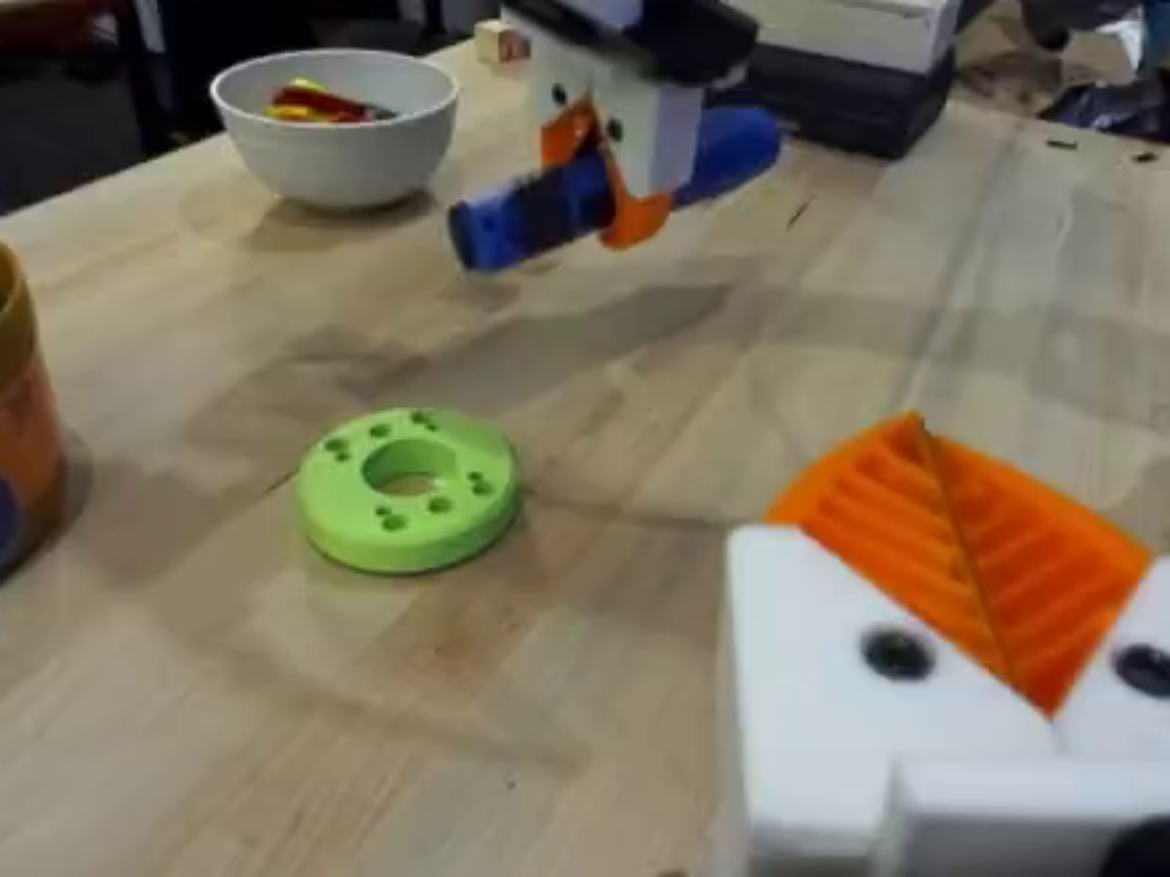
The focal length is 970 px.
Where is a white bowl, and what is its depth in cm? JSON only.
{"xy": [337, 166], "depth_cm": 58.4}
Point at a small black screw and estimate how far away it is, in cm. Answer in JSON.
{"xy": [894, 651], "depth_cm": 11.7}
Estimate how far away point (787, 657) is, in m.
0.113
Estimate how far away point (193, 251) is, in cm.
57.9
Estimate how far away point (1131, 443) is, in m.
0.495
